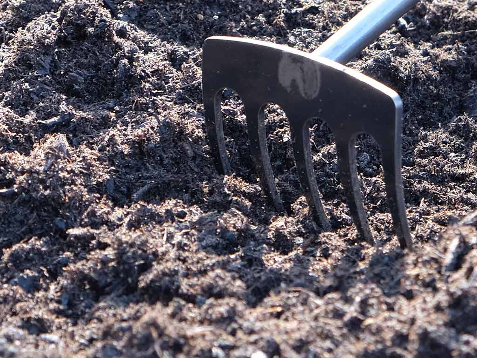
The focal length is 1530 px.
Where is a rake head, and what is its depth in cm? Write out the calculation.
Pixel: (304, 108)
Endpoints: (202, 47), (401, 185)
Apparent span = sqrt((401 - 202)^2 + (185 - 47)^2) = 242 px
Real span ≈ 8.8 cm
Depth = focal length * real span / apparent span = 1530 * 8.8 / 242 = 55.6 cm
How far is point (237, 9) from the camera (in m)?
0.645
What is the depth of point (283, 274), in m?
0.542
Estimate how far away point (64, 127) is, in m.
0.596
